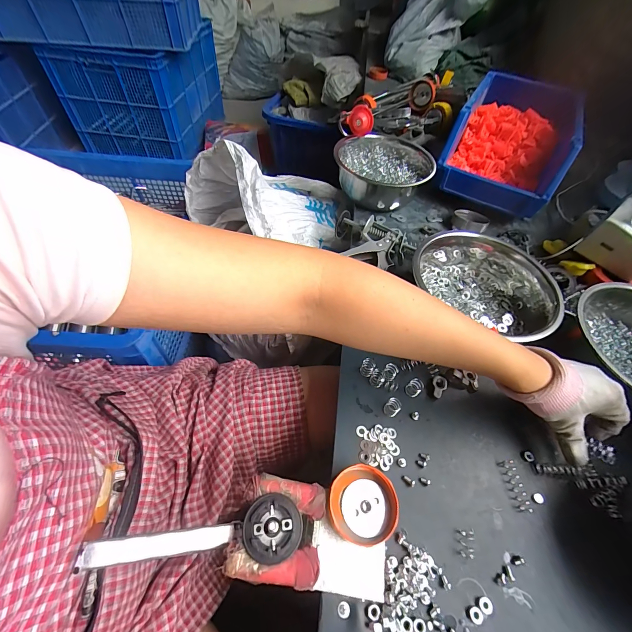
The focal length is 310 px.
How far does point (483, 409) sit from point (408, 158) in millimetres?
426

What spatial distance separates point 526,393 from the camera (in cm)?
28.4

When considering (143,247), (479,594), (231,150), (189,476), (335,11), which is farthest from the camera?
(335,11)

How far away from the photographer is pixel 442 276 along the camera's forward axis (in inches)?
18.10

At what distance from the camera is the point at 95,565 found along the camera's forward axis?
0.211 meters

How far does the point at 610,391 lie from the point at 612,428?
2.44 inches

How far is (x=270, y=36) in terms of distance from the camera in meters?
1.359

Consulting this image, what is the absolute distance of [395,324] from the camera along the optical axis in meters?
0.261

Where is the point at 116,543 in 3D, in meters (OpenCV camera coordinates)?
(-0.145, 0.165, 0.224)

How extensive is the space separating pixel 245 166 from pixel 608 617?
67.5cm

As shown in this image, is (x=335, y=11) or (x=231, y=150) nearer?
(x=231, y=150)

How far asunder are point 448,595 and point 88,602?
310mm

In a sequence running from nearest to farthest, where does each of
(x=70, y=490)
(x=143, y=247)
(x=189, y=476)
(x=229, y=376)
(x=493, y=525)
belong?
(x=143, y=247)
(x=70, y=490)
(x=493, y=525)
(x=189, y=476)
(x=229, y=376)

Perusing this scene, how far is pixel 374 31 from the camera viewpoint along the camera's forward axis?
1.086 metres

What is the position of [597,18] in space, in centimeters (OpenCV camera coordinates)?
(74.2, -78.4, 81.2)

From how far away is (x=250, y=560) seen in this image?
0.243 metres

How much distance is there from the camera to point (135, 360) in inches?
20.48

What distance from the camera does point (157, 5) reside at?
0.773 m

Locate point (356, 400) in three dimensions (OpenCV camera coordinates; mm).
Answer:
(47, 99, 362)

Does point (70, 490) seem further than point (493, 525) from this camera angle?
No

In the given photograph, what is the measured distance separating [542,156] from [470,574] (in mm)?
649

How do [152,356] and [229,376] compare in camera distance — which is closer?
[229,376]

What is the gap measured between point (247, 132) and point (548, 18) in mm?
1152
